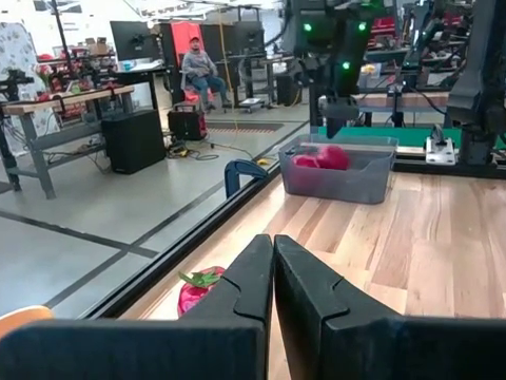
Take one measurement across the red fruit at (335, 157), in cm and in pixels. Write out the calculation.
Physical size ≈ 5.9 cm
Endpoints: (316, 157), (348, 157)
Size in pixels = 348 - 316 = 32 px
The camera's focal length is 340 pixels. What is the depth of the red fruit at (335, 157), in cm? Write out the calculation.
Depth = focal length × physical size / size in pixels = 340 × 5.9 / 32 = 62.7 cm
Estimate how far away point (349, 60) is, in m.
0.516
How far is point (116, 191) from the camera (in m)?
3.296
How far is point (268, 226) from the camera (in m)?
0.528
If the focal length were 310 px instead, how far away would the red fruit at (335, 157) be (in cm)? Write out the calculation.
Depth = focal length × physical size / size in pixels = 310 × 5.9 / 32 = 57.2 cm
